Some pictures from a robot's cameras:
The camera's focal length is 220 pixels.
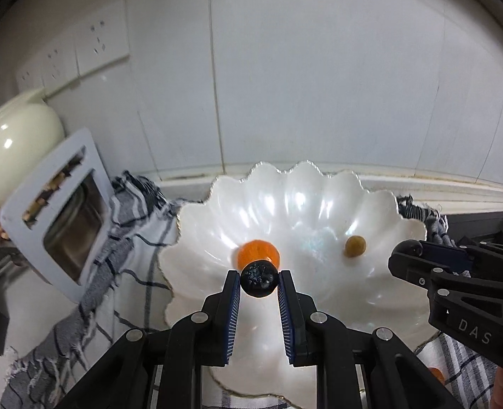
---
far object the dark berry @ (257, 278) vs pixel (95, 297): pixel (95, 297)
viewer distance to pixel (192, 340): 59 mm
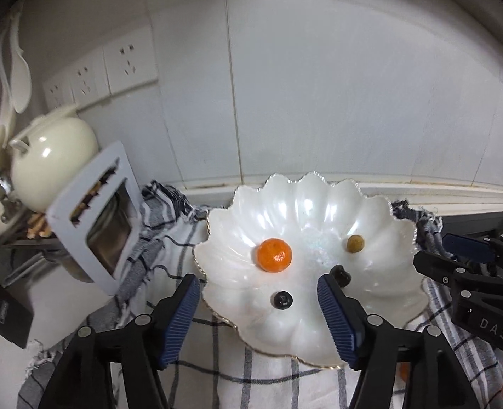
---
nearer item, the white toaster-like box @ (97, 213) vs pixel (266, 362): pixel (266, 362)
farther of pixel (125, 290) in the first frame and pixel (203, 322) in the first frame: pixel (125, 290) in the first frame
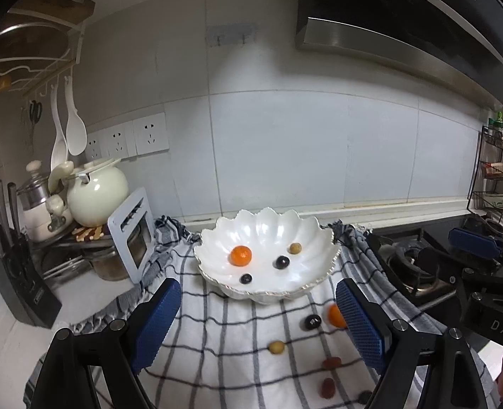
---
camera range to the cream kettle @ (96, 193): 357 mm
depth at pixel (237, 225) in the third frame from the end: 261 mm
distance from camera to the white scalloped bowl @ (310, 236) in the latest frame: 481 mm
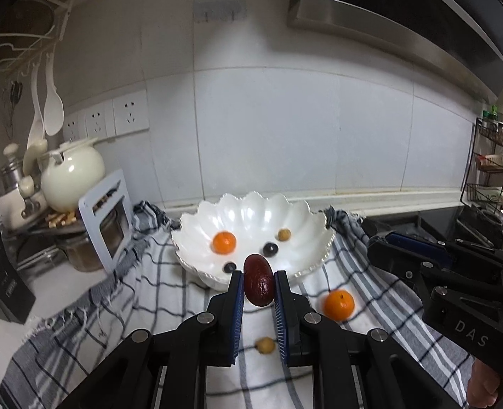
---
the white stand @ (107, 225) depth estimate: 367 mm
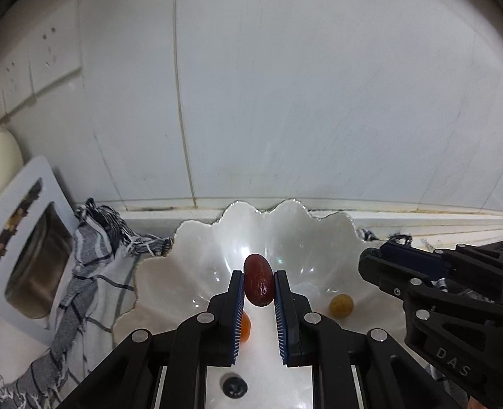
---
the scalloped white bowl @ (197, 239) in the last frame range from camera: 215 mm
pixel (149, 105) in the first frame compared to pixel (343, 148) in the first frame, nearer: pixel (149, 105) in the first frame
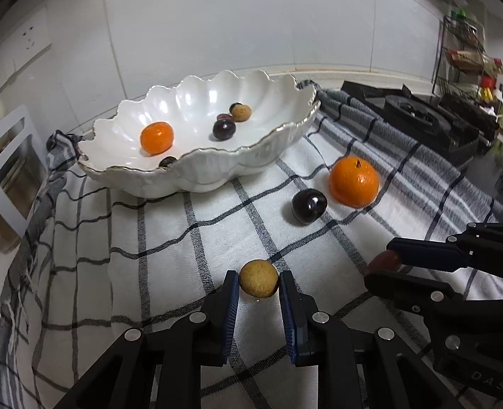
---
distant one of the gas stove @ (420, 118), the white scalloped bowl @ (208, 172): the gas stove
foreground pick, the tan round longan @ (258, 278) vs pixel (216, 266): the tan round longan @ (258, 278)
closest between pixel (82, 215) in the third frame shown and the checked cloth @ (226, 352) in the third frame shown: the checked cloth @ (226, 352) in the third frame shown
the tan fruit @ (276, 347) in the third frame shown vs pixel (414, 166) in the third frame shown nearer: the tan fruit @ (276, 347) in the third frame shown
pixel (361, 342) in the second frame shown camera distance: 61 mm
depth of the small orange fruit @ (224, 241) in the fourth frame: 391 mm
